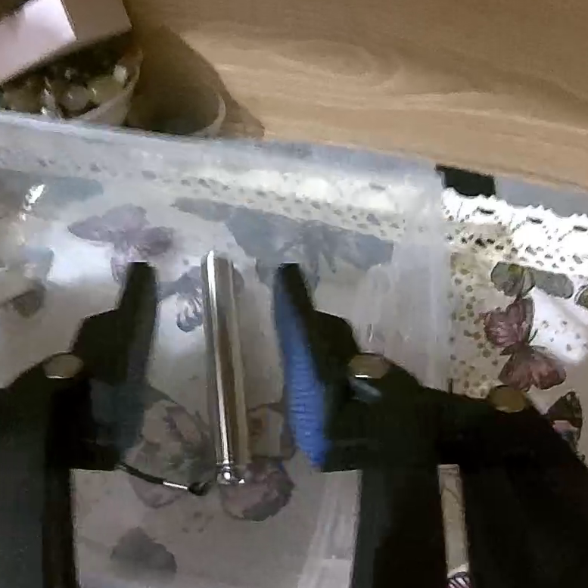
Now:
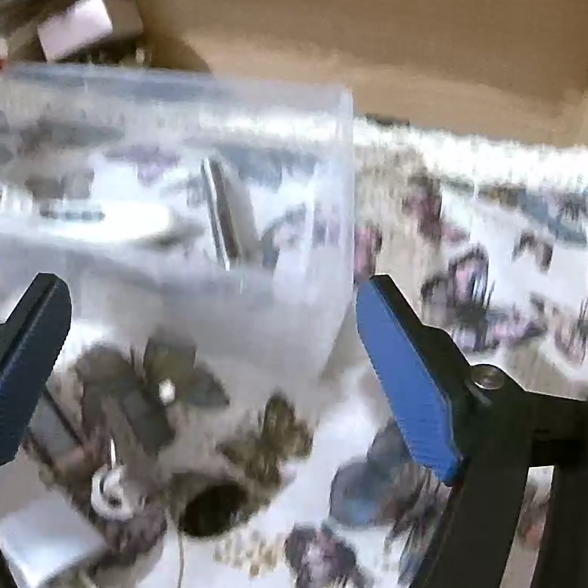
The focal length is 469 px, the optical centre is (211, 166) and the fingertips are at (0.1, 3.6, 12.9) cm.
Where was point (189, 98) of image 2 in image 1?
[189, 145]
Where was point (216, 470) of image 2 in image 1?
out of view
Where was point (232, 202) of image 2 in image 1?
[241, 328]
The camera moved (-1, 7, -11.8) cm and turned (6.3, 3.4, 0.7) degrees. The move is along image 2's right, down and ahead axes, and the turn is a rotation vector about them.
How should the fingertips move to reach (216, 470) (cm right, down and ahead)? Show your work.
Match in image 1: out of view, so can't triangulate
Depth ≈ 17.3 cm
Right of the camera ≈ 0.2 cm
Down from the camera ≈ 13.2 cm
Offset = (right, down, depth) - fingertips = (0.2, 13.2, 17.3) - (0.1, 3.6, 12.9) = (0.1, 9.6, 4.4) cm
Is that point where the fingertips would close? no
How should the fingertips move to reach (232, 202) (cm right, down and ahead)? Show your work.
Match in image 1: (241, 328)
Lens distortion: small
Corrected for the turn = (241, 328) rotated by (-6.3, -3.4, -0.7) degrees = (216, 388)
Shift in y = 388 - 202 = 186 px
Pixels from centre = 388 - 166 = 222 px
Depth = (focal length × move down - pixels from centre × move ahead) / shift = (469 × 7 - 222 × (-11.8)) / 186 = (3283 - (-2619.6)) / 186 = 5902.6 / 186 = 31.7 cm
Right of the camera = (x - centre x) × depth / focal length = (232 - 211) × 31.7 / 469 = 1.4 cm
Down from the camera = (y - centre y) × depth / focal length = (202 - 166) × 31.7 / 469 = 2.4 cm
Offset = (right, down, depth) - fingertips = (1.4, 2.4, 31.7) - (0.1, 3.6, 12.9) = (1.3, -1.2, 18.8) cm
Is that point where the fingertips would close? no
